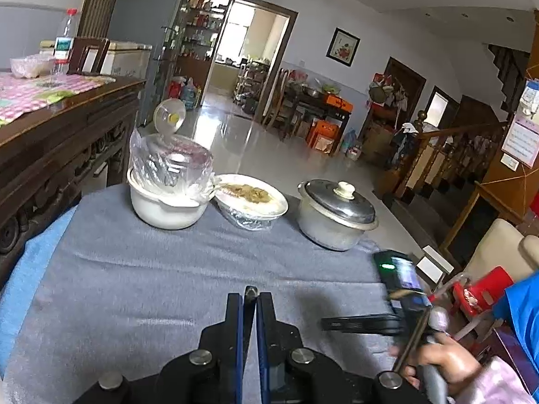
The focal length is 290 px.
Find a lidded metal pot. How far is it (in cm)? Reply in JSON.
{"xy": [333, 220], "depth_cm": 60.9}
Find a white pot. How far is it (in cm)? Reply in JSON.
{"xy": [166, 206], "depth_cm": 50.1}
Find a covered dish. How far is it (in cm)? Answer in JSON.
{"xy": [252, 202], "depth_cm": 71.7}
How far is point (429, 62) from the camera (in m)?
3.943
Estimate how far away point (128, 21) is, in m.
2.089
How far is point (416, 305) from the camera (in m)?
0.288
